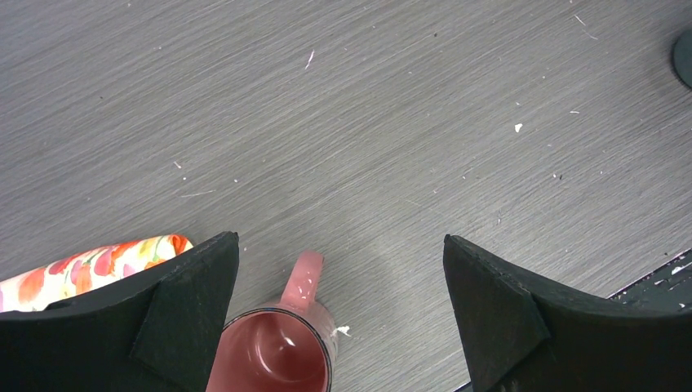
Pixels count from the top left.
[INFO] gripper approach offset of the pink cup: 1.1 in
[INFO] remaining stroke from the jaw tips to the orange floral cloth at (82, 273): 2.7 in
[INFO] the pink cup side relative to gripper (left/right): left
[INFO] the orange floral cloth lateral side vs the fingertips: left
